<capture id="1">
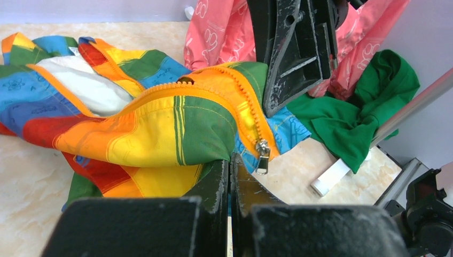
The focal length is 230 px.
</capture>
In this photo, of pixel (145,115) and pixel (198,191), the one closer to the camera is pixel (198,191).
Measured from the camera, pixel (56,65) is 312 millimetres away.
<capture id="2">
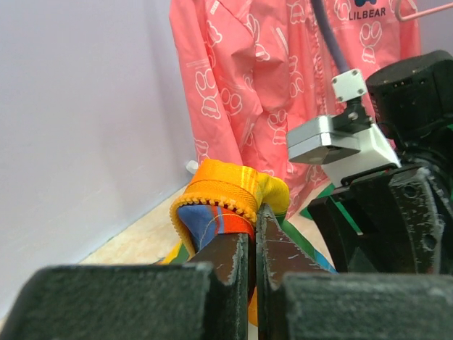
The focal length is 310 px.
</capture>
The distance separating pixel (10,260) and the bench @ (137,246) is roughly 211 millimetres.
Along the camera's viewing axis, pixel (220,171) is 112 millimetres out.
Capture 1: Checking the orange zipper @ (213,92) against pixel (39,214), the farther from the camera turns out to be pixel (39,214).
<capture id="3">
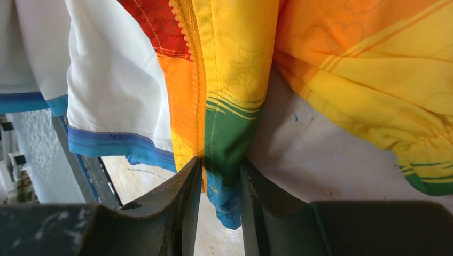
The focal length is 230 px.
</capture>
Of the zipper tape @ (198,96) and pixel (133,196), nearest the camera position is the zipper tape @ (198,96).
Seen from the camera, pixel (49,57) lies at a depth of 242 millimetres.
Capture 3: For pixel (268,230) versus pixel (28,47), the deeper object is pixel (28,47).
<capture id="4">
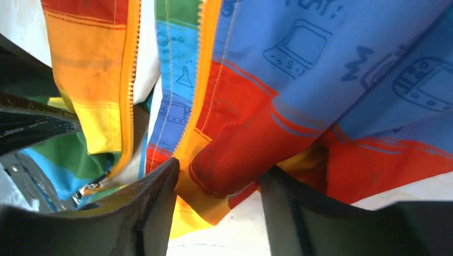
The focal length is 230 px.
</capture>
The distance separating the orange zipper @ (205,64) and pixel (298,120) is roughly 54 millimetres.
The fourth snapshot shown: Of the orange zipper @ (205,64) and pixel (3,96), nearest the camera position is the orange zipper @ (205,64).
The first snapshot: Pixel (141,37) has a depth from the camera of 596 millimetres.
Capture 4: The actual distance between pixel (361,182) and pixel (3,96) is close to 229 millimetres.
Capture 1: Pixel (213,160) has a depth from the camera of 128 millimetres.
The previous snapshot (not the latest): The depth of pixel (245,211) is 108 millimetres.
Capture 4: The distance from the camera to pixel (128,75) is 164 millimetres.
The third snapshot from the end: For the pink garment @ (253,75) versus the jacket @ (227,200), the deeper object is the pink garment.
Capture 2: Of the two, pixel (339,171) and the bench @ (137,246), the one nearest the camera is pixel (339,171).
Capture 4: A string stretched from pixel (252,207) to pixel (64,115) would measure 171 millimetres.
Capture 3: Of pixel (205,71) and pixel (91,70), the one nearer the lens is pixel (205,71).
